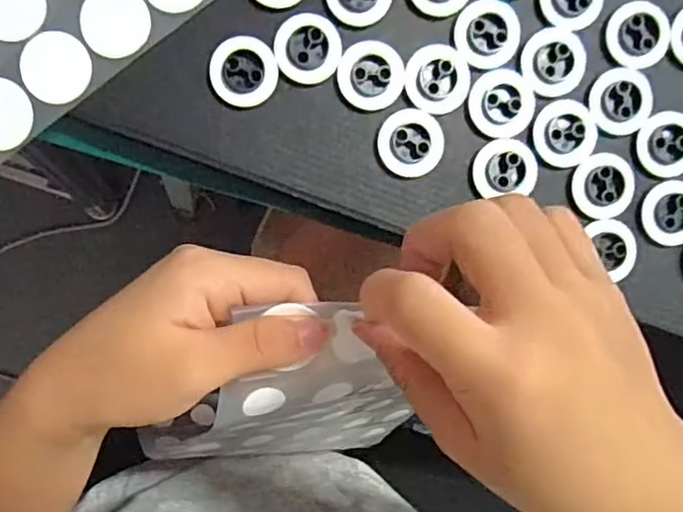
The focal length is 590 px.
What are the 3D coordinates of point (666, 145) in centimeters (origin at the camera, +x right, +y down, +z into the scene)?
(13.9, -4.5, 30.0)

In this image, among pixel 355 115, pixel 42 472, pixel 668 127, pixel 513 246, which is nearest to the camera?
pixel 513 246

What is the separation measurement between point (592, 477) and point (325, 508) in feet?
0.73

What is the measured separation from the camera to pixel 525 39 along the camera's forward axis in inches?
11.36

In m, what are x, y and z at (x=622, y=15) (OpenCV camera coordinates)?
(0.117, -0.101, 0.299)

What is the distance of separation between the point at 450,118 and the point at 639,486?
0.534 ft

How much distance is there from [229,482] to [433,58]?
0.27 meters

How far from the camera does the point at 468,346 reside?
0.576 ft

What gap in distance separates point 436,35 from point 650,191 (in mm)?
119

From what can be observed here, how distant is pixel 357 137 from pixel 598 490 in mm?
165

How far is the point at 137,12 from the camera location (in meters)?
0.25

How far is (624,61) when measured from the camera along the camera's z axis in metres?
0.30

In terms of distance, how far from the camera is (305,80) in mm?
264

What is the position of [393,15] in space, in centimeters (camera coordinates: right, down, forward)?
(1.8, -9.9, 27.5)

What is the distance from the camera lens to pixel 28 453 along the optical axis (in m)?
0.20

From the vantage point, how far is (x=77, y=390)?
0.20 metres

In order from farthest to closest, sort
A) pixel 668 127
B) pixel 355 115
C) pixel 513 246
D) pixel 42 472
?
pixel 668 127 → pixel 355 115 → pixel 42 472 → pixel 513 246

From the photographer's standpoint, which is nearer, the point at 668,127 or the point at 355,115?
the point at 355,115

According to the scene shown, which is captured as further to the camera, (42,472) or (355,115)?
(355,115)

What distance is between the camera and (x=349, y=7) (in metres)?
0.27

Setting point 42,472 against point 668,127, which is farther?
point 668,127

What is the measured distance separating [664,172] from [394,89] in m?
0.13

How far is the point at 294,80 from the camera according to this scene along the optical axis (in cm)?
26.4
